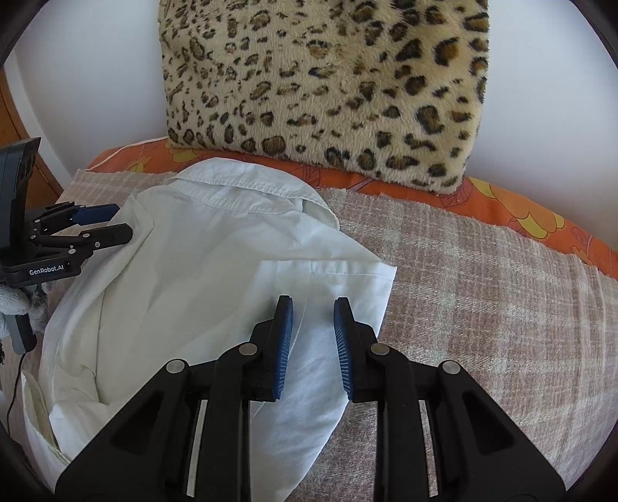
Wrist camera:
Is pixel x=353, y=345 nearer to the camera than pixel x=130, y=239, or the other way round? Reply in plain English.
Of the two, pixel x=130, y=239 and pixel x=353, y=345, the one nearest the camera is pixel x=353, y=345.
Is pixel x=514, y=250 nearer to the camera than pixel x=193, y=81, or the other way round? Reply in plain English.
Of the two, pixel x=193, y=81 and pixel x=514, y=250, the one nearest the camera is pixel x=514, y=250.
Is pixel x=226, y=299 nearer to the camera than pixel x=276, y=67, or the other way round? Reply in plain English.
Of the two, pixel x=276, y=67 and pixel x=226, y=299, the one nearest the camera is pixel x=226, y=299.
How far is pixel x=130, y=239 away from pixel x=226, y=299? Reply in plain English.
From pixel x=130, y=239 to pixel x=226, y=299 it is 10.7 cm.
